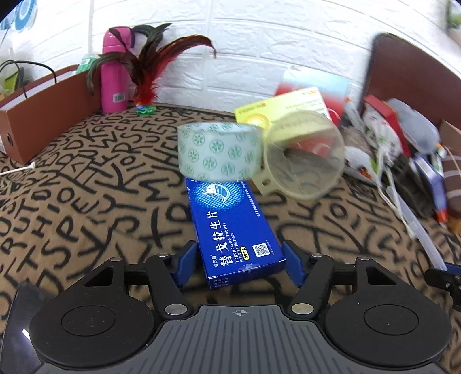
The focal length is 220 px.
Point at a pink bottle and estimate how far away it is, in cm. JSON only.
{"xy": [114, 74], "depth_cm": 33.5}
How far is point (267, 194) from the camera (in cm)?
22.0
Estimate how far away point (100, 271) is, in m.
0.08
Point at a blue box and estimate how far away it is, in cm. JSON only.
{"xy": [239, 246], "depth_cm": 13.4}
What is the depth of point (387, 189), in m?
0.24
